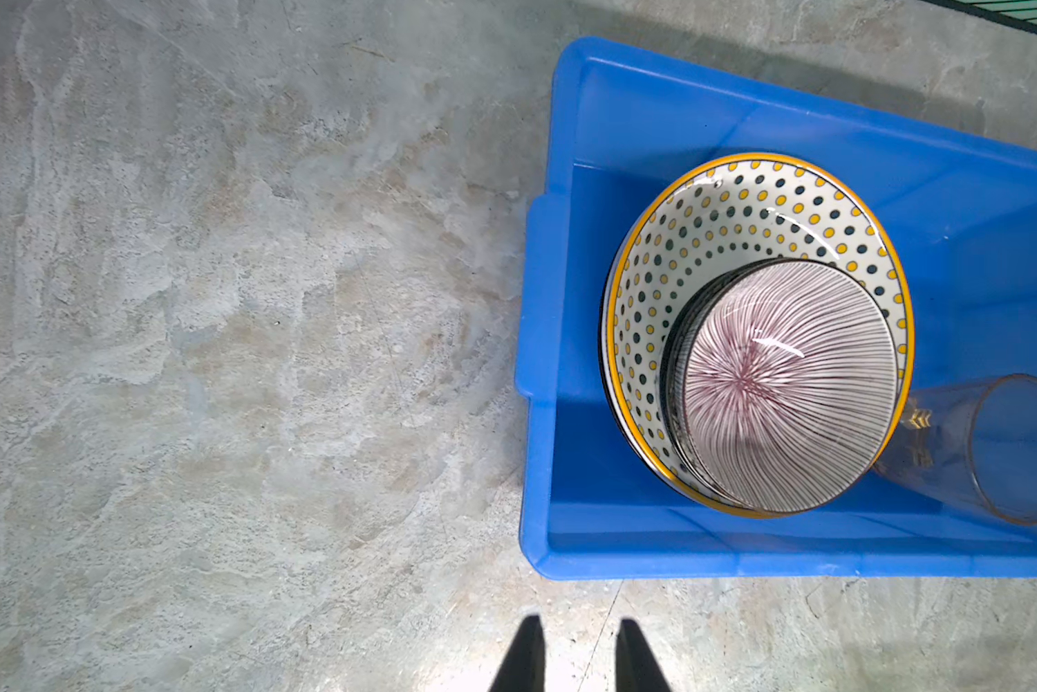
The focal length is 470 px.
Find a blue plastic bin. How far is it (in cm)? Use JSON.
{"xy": [995, 214], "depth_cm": 34.4}
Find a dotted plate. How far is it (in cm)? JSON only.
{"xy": [755, 205], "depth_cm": 30.2}
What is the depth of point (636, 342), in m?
0.29
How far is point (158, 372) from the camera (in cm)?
26.5
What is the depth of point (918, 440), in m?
0.30
